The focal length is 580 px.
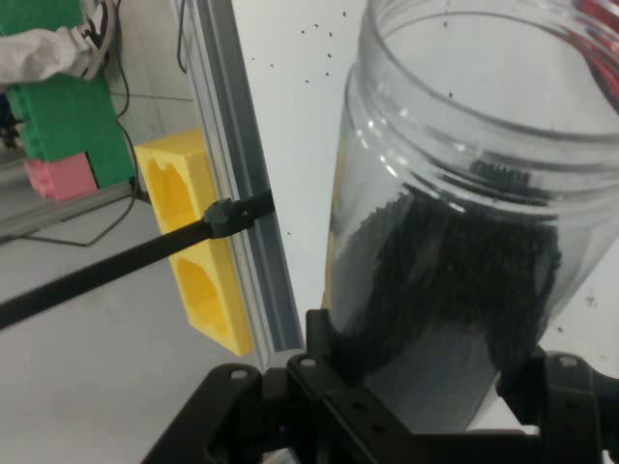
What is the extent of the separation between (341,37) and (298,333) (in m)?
0.46

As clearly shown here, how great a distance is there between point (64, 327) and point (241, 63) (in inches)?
33.44

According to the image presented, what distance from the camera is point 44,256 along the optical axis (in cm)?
167.8

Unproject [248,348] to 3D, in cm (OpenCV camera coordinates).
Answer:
(-8.4, 16.0, 80.1)

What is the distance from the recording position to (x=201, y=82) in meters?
0.67

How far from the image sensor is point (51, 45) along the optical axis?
5.479ft

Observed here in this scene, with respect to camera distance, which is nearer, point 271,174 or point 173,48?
point 271,174

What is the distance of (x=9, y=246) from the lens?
5.813 feet

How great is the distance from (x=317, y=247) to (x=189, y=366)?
0.64 metres

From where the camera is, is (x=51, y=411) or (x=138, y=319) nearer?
(x=51, y=411)

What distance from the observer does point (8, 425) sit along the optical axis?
1.01 meters

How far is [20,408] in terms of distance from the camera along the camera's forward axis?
41.21 inches

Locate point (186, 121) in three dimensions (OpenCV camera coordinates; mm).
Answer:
(-343, -308, 1630)

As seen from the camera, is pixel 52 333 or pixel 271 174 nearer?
pixel 271 174

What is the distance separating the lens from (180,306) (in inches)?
50.38

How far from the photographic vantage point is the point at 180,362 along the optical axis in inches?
43.41

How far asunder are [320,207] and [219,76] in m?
0.23
